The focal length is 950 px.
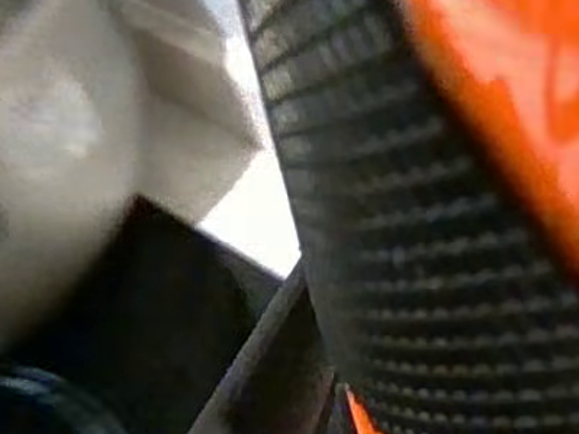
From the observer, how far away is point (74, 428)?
1.208 ft

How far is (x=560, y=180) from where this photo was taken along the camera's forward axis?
5.3cm

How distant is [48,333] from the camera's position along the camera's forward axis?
403mm

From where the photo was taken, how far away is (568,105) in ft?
0.16

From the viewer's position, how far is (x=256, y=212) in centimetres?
42.8

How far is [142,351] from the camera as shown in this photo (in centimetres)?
38.6

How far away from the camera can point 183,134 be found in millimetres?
471
